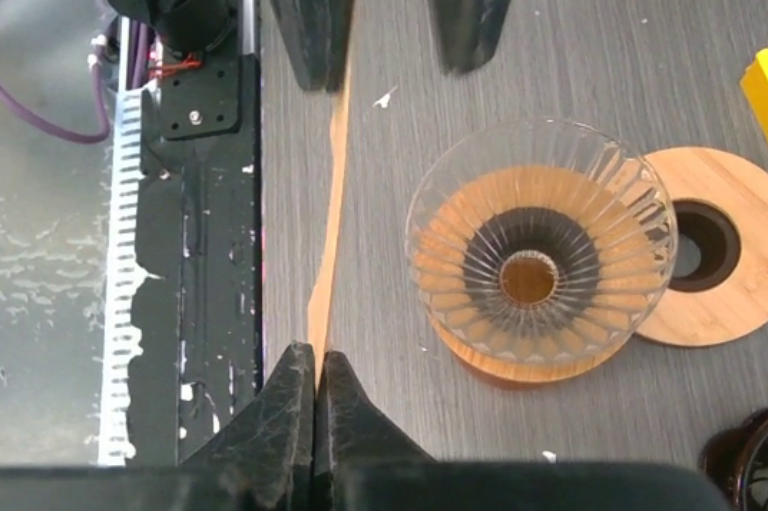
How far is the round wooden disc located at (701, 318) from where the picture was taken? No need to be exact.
roughly 36 centimeters
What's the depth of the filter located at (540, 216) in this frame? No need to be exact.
roughly 28 centimeters
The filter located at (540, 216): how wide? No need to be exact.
roughly 10 centimeters
